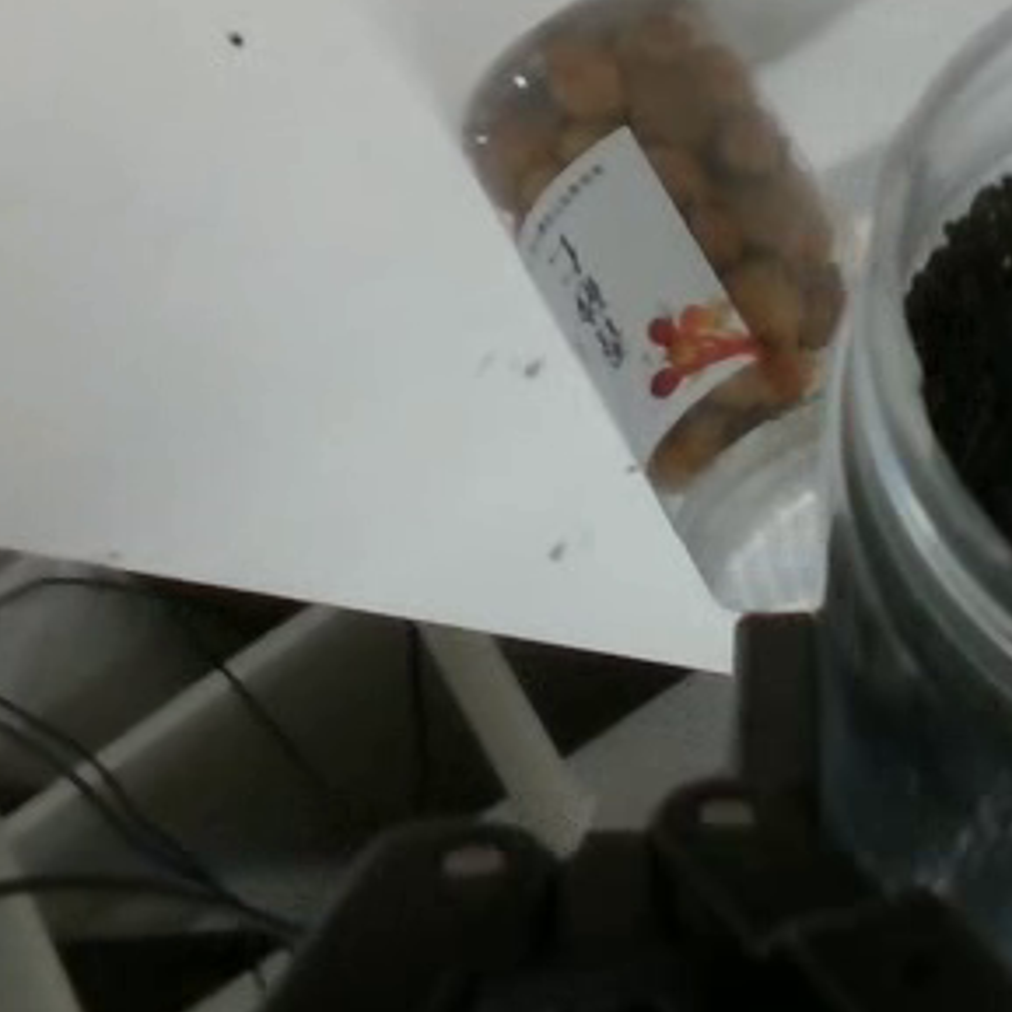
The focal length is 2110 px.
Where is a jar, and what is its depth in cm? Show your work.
Pixel: (653, 194)
Edges: (585, 364), (829, 225)
Size in the image = sqrt((829 - 585)^2 + (364 - 225)^2) = 281 px
Actual size: about 5.8 cm
Distance = focal length * actual size / size in the image = 2110 * 5.8 / 281 = 43.6 cm
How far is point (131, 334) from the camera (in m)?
0.465
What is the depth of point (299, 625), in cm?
132.4
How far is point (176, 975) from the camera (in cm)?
170.7
